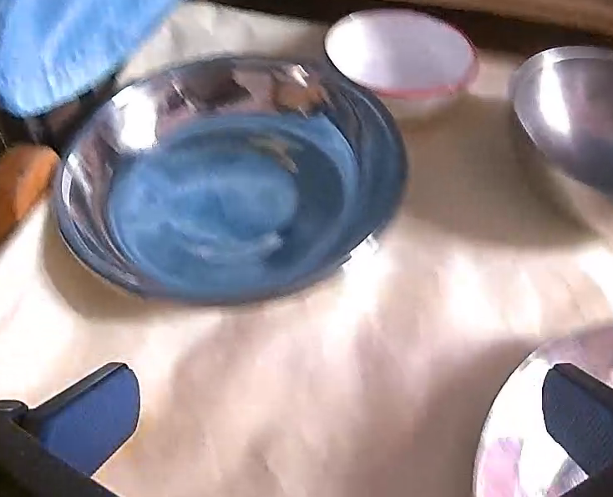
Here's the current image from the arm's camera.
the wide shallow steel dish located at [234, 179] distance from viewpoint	31 cm
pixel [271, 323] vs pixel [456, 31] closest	pixel [271, 323]
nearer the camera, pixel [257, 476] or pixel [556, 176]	pixel [257, 476]
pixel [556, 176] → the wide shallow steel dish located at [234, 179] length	16 cm
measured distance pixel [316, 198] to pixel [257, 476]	14 cm
